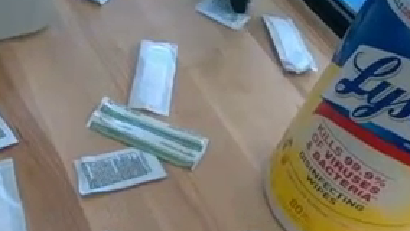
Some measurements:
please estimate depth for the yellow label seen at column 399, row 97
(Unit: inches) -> 9.2in
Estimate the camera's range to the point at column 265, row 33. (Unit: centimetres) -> 48.6cm
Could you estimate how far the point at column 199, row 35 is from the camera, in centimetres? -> 45.8cm
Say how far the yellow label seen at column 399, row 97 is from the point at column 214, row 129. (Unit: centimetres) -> 16.7cm
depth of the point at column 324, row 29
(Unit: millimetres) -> 517mm
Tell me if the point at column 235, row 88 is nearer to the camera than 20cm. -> nope
